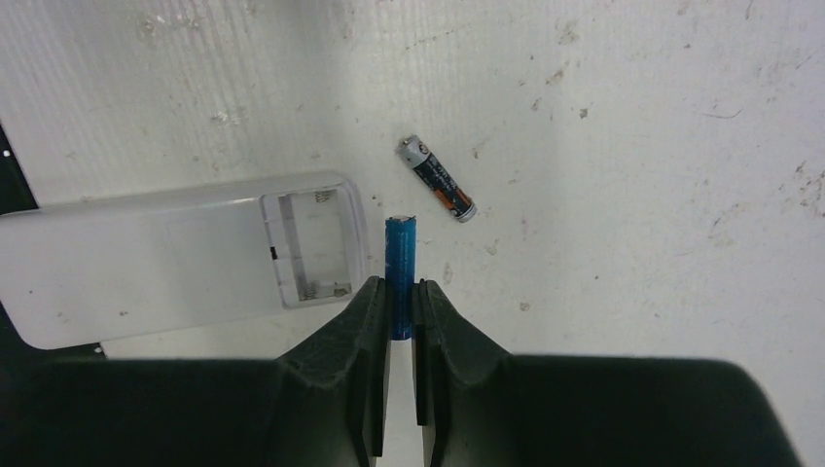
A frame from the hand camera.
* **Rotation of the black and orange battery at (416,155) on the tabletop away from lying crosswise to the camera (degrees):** 49
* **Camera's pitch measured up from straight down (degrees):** 22
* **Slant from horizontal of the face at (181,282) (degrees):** 2
